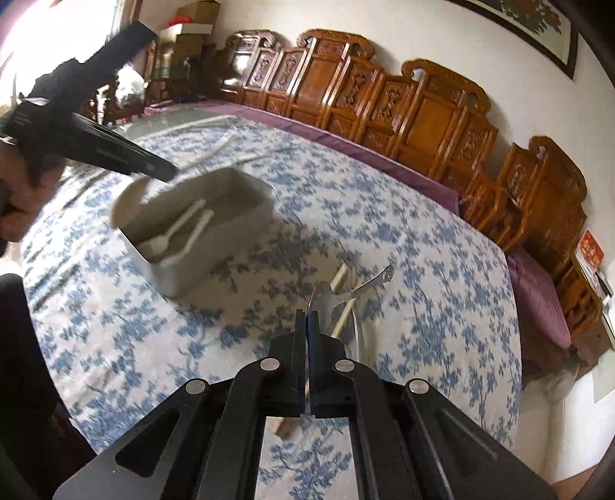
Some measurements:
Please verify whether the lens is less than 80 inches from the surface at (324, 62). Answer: Yes
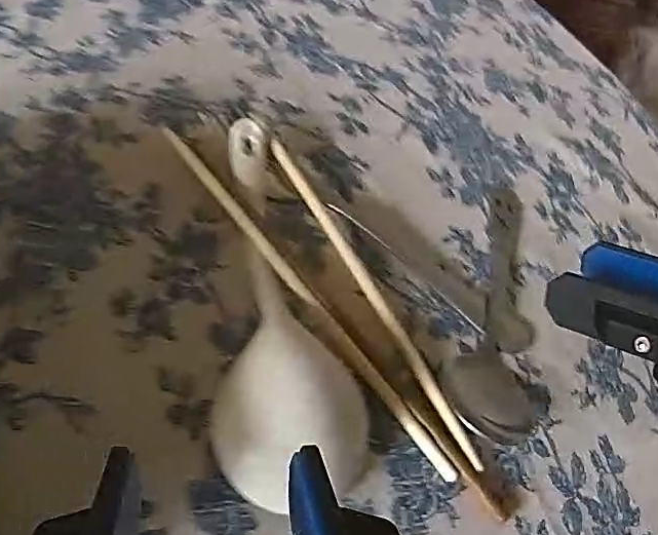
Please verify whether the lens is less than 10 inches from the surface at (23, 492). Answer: Yes
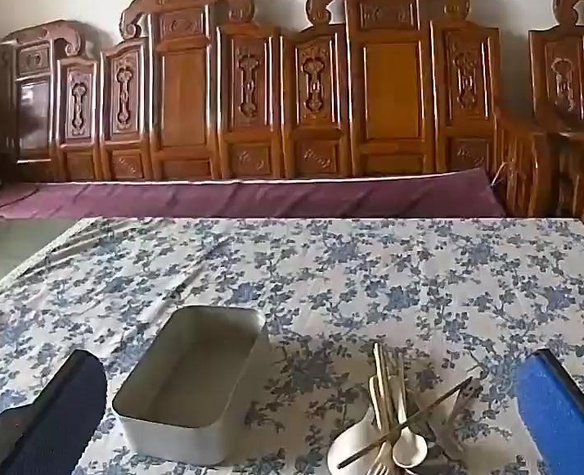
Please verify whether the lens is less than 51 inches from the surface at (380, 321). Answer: Yes
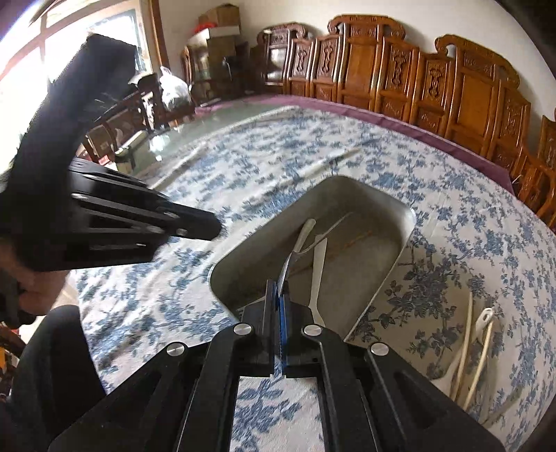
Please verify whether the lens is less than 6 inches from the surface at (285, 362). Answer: Yes
